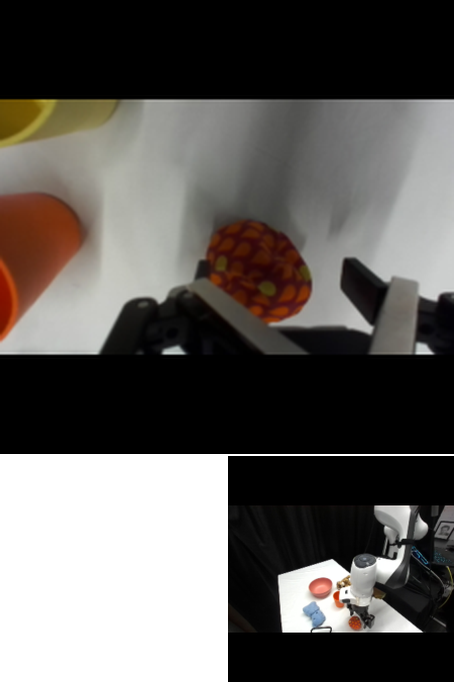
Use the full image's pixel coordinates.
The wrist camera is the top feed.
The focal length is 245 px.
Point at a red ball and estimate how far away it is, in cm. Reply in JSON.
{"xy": [258, 268], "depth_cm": 13.9}
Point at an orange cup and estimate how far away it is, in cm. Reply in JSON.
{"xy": [31, 252], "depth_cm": 12.4}
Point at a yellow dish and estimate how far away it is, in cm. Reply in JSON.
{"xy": [45, 118], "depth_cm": 9.2}
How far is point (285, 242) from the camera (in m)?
0.17
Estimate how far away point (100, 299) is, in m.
0.20
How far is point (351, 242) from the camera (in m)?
0.19
